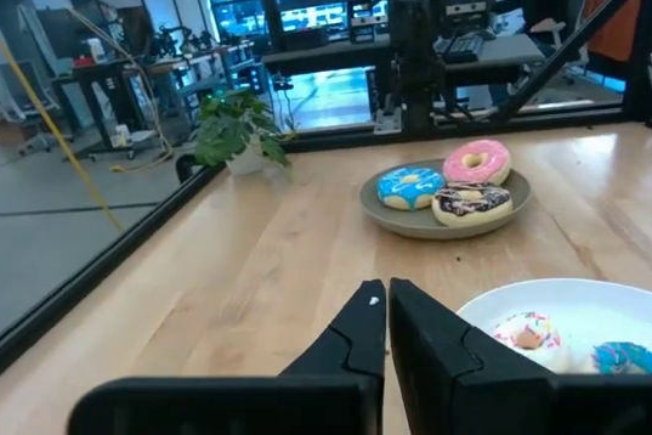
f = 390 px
Check this for me: is the tiny blue donut at [408, 186] wider than 4 cm? True or false?
true
From the grey-green plate at [413, 224], in which camera directions and by how much does the pink frosted donut at [478, 162] lie? Left/right, up/down, forward/back please.
right by 9.7 cm, then up by 8.1 cm, then forward by 6.3 cm
i want the tiny blue donut at [408, 186] where the tiny brown donut at [468, 203] is. how far left/right, up/down and forward/back in camera terms?
right by 5.4 cm, then down by 2.4 cm, then back by 6.4 cm
